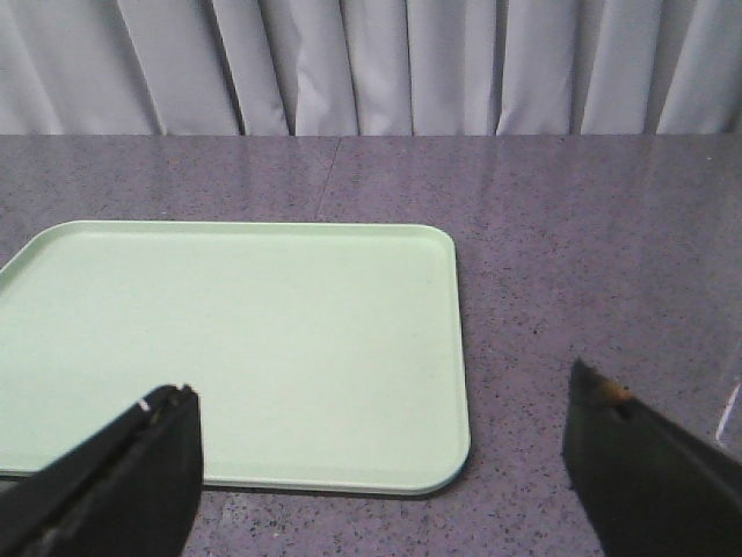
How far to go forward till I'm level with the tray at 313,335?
Around 27.1 centimetres.
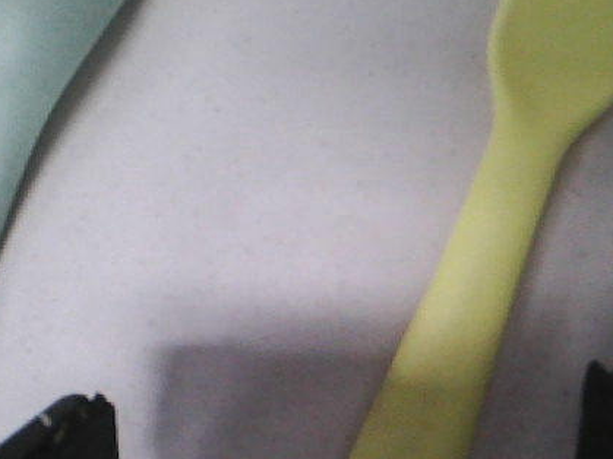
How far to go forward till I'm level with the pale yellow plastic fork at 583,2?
Around 3.2 centimetres.
